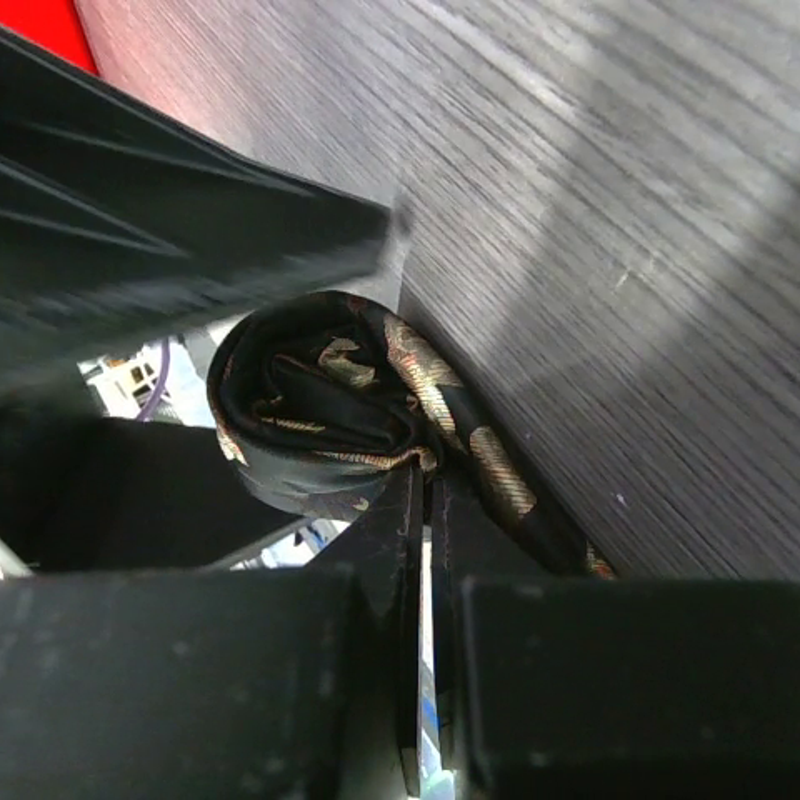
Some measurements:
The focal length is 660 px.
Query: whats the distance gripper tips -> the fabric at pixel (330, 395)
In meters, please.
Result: 0.030 meters
